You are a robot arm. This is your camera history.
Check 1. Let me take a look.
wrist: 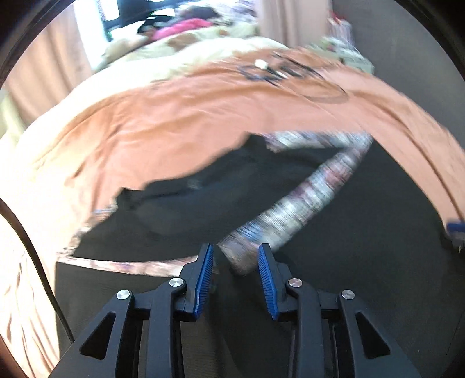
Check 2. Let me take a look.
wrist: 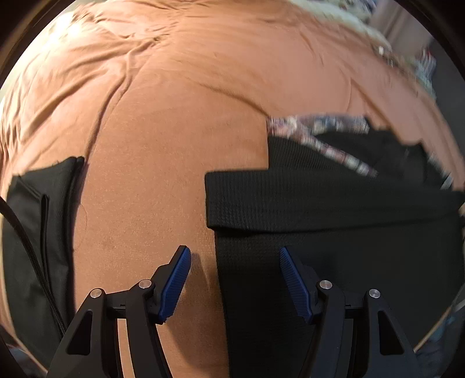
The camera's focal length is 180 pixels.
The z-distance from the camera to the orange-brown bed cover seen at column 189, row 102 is 18.1 cm.
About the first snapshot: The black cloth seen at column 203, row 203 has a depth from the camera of 17.4 cm.
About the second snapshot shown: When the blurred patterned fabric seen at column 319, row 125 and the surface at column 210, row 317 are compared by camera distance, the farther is the blurred patterned fabric seen at column 319, row 125.
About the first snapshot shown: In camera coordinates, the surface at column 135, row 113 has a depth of 34.4 cm.
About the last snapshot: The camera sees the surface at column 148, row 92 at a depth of 18.6 cm.
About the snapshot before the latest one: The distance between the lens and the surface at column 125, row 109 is 36.4 cm.
